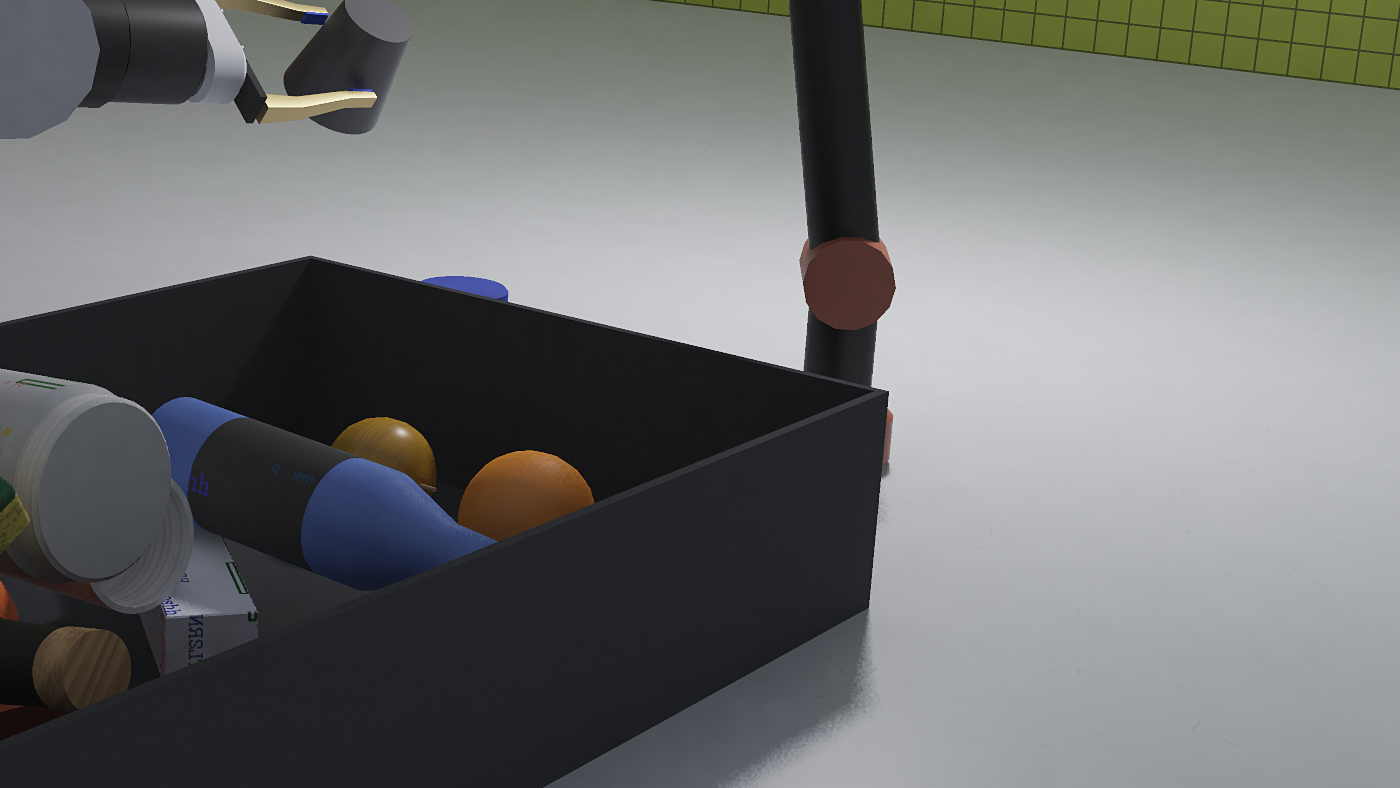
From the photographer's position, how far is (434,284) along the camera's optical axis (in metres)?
1.40

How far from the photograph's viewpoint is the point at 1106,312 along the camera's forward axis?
6.337 ft

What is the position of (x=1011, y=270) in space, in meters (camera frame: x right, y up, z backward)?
(0.274, 0.109, -2.061)

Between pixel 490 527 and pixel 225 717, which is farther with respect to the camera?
pixel 490 527

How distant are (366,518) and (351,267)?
332mm

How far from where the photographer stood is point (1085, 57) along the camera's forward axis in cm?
351.0

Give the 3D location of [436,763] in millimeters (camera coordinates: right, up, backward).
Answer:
(-106, -148, -939)

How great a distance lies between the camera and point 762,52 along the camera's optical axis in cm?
332.1

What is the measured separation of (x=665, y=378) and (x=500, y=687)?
0.35 metres

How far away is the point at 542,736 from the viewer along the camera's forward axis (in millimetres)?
1001

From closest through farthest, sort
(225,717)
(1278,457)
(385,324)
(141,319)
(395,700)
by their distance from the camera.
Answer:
(225,717) → (395,700) → (141,319) → (385,324) → (1278,457)

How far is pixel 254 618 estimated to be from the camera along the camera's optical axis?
107.7 centimetres

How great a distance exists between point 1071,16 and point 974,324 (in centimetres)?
180.9

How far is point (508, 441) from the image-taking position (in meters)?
1.35

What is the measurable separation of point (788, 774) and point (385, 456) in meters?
0.34

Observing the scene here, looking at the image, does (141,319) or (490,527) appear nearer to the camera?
(490,527)

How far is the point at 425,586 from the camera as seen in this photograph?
2.980ft
